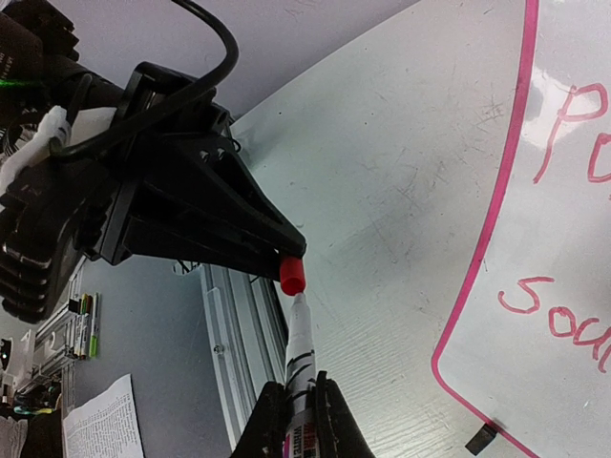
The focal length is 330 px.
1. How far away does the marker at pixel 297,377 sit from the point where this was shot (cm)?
9.3 centimeters
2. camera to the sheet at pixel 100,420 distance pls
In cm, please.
42.4 centimeters
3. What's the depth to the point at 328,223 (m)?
0.385 meters
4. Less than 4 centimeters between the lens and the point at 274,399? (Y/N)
N
